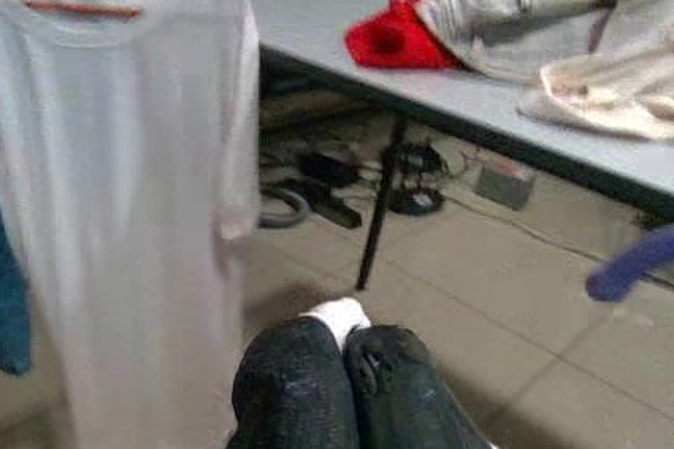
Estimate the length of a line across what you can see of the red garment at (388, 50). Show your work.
Real span ≈ 8.5 cm
Edge pixels: (361, 64), (429, 30)
Span in the image = √((429 − 361)² + (64 − 30)²) = 76 px
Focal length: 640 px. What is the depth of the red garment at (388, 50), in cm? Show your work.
Distance = focal length × real span / span in the image = 640 × 8.5 / 76 = 71.6 cm
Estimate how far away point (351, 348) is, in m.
0.09
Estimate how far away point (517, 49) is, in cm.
65.7
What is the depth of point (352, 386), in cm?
7.9
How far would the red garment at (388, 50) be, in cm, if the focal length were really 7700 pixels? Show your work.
Distance = focal length × real span / span in the image = 7700 × 8.5 / 76 = 861.2 cm
